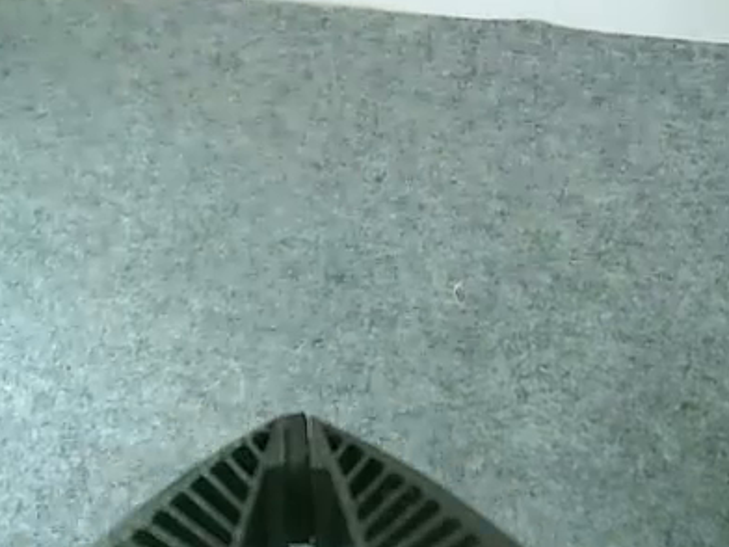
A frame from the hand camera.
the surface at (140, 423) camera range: 41.0 cm.
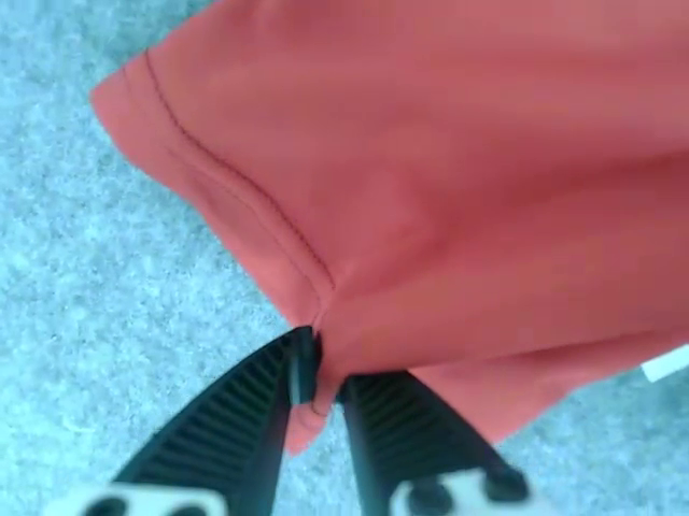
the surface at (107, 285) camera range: 16.7 cm.
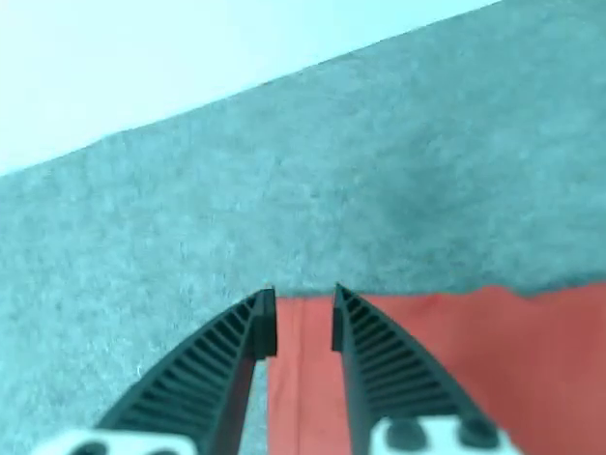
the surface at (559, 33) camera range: 30.8 cm.
